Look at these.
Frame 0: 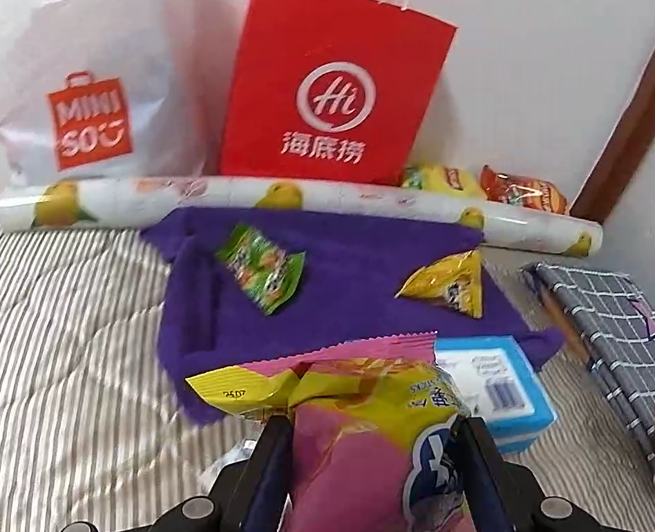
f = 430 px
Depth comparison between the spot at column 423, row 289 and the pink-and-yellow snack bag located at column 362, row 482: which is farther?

The spot at column 423, row 289 is further away.

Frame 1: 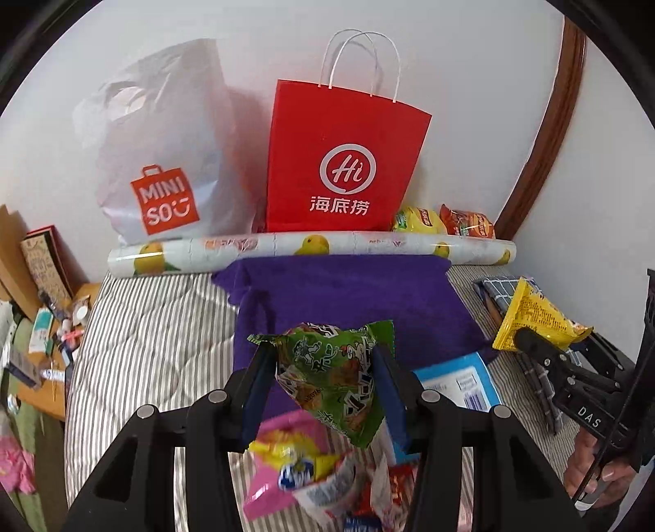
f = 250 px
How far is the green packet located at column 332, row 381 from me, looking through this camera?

Looks like 104 mm.

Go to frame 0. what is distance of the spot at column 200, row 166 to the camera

494 mm from the camera.

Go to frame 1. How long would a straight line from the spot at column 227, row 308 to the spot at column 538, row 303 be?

I get 357 mm.

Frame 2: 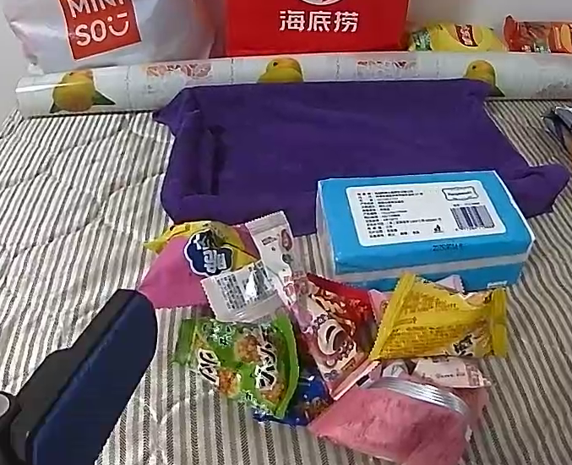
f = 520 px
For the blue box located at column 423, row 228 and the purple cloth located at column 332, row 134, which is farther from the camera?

It would be the purple cloth.

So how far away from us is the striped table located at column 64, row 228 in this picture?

Depth: 457 mm.

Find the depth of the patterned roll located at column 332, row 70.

Roughly 582 mm from the viewpoint.

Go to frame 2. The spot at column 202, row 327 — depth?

It's about 304 mm away.

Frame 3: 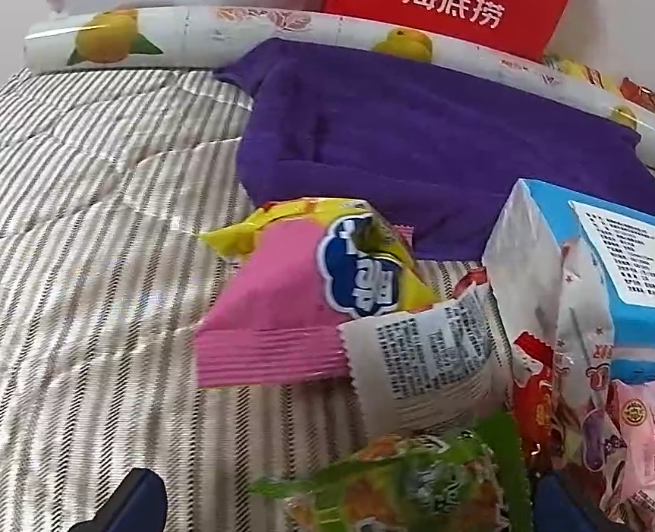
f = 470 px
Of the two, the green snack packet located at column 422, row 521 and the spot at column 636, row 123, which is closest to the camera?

It looks like the green snack packet located at column 422, row 521 is nearer.

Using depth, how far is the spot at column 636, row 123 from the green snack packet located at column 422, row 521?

497 mm

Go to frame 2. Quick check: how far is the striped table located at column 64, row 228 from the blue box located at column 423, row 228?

Roughly 320 mm.

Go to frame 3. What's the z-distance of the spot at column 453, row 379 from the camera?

141 mm, roughly.

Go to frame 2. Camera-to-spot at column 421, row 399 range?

282 mm, roughly.

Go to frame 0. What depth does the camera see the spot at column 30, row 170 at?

I'd estimate 380 mm.

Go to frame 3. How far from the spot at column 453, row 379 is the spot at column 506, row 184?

approx 209 mm

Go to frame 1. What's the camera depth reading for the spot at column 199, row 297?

Its depth is about 329 mm.

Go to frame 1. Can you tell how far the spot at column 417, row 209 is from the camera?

511 mm from the camera.

